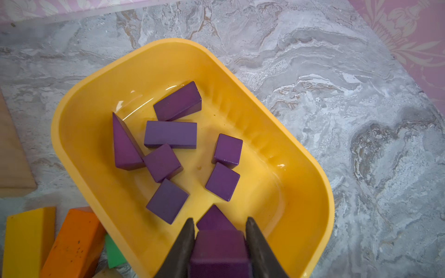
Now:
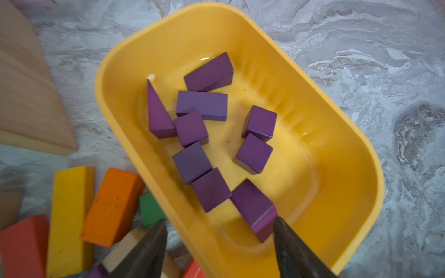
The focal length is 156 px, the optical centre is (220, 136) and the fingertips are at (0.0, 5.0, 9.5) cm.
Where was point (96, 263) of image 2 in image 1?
out of view
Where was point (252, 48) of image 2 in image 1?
[217, 78]
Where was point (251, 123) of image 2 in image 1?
[218, 152]
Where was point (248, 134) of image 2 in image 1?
[216, 162]
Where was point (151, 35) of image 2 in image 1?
[116, 70]
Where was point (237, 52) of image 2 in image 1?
[205, 80]
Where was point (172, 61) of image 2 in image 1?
[140, 91]
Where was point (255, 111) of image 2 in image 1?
[222, 139]
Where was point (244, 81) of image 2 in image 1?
[214, 107]
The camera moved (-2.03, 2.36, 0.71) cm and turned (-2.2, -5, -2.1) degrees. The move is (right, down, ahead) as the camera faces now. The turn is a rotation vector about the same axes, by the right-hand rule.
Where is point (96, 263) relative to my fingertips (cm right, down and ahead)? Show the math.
Match in image 1: out of view, so can't triangulate
Depth by eye ≈ 15.3 cm
Right of the camera ≈ -12.2 cm
Down from the camera ≈ 11.7 cm
From the fingertips = (right, down, depth) − fingertips = (-12.2, 11.7, 15.3) − (0.0, 5.0, 9.5) = (-12.2, 6.7, 5.8) cm
If I closed now, would that point be between the fingertips? no
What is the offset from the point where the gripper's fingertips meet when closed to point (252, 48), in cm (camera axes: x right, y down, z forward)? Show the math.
Match in image 1: (217, 78)
Lens distortion: small
With the camera's turn undone = (217, 78) rotated by (2.2, 5, 2.1) degrees = (233, 71)
Shift in y = 71 − 48 = 23 px
Pixels from centre = 71 − 136 = -65 px
Depth = (focal length × move down − pixels from centre × move ahead) / shift = (156 × 2.36 − (-65) × 0.71) / 23 = (368.16 − (-46.15)) / 23 = 414.31 / 23 = 18.0 cm
Right of the camera ≈ 3.6 cm
Down from the camera ≈ -9.5 cm
From the fingertips = (right, down, depth) − fingertips = (3.6, -9.5, 18.0) − (0.0, 5.0, 9.5) = (3.6, -14.5, 8.5) cm
If I closed now, would that point be between the fingertips? no
